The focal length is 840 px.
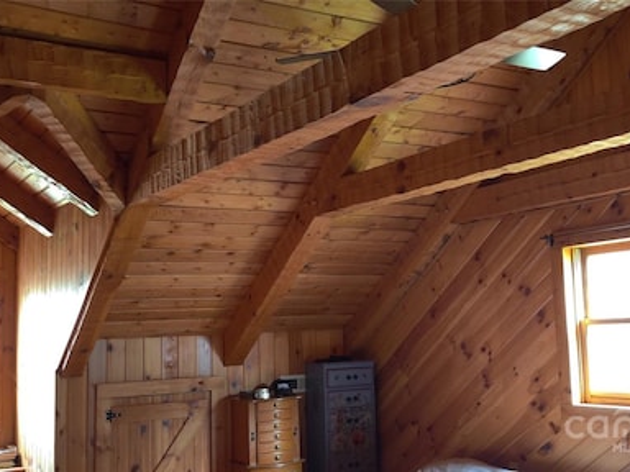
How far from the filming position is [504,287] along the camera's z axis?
17.0 ft

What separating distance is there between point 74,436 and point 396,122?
2.89 m

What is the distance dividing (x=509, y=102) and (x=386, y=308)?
6.45 feet

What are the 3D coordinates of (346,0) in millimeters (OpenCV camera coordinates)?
(154, -1128, 4029)

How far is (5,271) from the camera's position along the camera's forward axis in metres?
6.76

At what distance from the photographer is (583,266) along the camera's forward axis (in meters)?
4.85

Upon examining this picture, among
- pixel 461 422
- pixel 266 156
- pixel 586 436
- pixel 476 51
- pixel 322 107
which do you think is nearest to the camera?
pixel 476 51

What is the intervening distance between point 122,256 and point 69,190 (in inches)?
18.1

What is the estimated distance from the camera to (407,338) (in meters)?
6.06

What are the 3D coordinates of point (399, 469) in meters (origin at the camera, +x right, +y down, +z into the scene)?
(0.62, 1.70, 6.12)

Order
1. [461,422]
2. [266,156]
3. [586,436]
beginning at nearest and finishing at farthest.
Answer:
[266,156] < [586,436] < [461,422]

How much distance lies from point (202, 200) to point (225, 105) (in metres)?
0.72

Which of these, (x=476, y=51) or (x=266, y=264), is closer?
(x=476, y=51)

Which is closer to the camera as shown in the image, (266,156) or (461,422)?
(266,156)

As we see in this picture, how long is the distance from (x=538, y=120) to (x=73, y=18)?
1.96 metres

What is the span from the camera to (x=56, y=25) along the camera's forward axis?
3504 mm

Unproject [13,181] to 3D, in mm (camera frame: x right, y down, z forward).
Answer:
(-2035, -372, 5724)

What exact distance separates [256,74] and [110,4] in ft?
2.76

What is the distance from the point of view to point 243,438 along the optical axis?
5791 mm

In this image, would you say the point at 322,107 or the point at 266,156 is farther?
the point at 266,156

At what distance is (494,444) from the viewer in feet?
17.3

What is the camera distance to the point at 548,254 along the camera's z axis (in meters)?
4.87

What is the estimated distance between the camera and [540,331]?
16.2 ft
